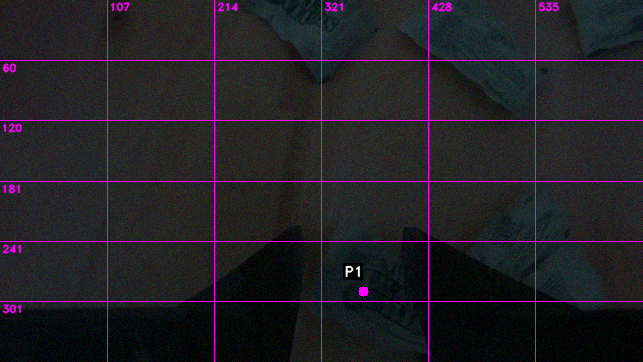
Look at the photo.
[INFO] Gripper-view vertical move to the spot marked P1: down
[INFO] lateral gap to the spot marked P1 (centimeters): right 0.3
